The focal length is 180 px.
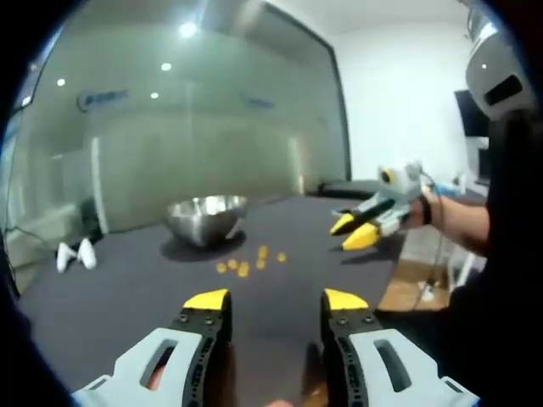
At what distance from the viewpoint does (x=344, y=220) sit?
0.304m

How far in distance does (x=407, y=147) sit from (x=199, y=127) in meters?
1.533

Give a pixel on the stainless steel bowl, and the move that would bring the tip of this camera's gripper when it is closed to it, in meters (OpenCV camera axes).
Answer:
(206,219), offset (-0.119, -0.028, 0.169)

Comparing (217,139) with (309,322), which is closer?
(309,322)

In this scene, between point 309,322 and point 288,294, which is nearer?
point 309,322

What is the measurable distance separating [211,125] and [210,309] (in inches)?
30.88

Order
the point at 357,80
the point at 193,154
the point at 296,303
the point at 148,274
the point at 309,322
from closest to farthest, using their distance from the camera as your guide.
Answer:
the point at 309,322 → the point at 296,303 → the point at 148,274 → the point at 193,154 → the point at 357,80

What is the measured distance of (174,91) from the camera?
0.546m

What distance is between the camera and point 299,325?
15.6 cm

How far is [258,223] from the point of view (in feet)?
1.693

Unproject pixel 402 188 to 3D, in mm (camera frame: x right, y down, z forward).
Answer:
(207, -29, 243)

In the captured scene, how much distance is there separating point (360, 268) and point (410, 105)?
5.249 ft

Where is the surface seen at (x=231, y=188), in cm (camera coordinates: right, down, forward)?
(-21.3, -8.0, 81.5)

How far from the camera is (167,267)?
10.79 inches

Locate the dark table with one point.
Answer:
[127, 297]

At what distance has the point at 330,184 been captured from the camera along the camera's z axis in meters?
1.333

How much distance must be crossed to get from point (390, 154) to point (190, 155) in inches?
59.47

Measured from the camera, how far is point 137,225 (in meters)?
0.545

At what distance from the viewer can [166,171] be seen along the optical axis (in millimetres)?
603
